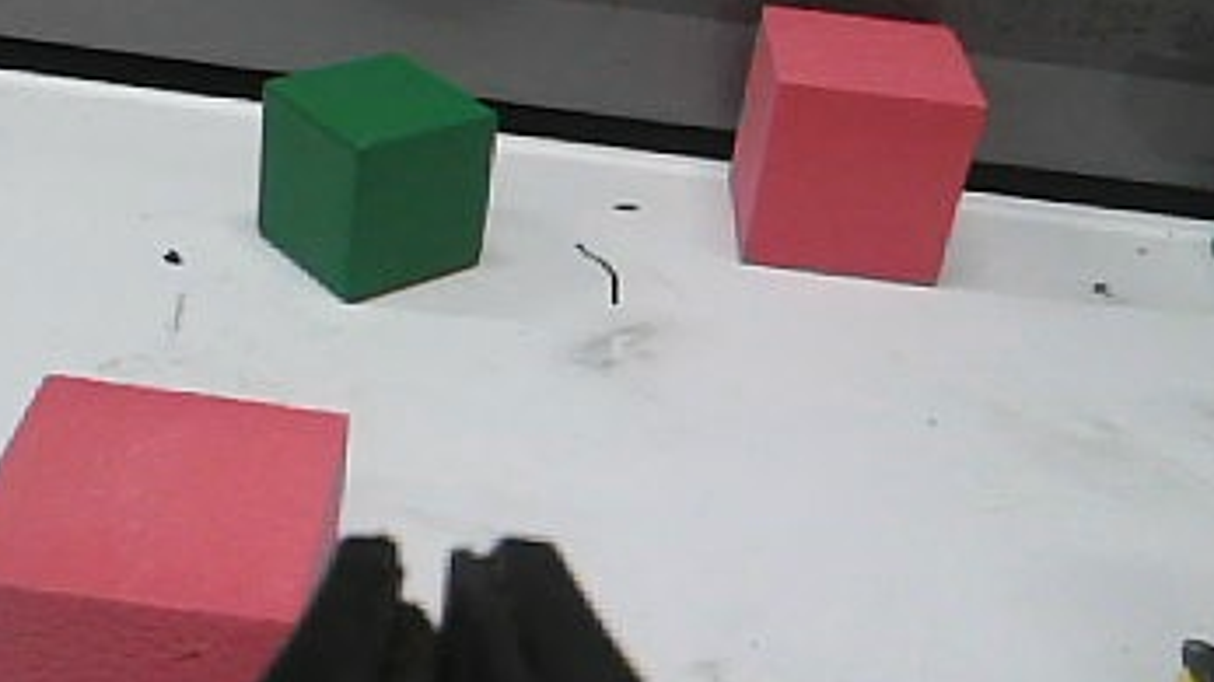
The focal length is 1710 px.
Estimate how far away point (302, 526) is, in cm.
29.1
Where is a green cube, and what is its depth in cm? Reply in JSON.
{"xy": [372, 148], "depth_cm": 45.0}
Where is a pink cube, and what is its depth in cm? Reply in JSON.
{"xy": [138, 557], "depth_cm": 28.1}
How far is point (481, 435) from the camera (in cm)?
42.6
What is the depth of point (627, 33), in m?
0.561
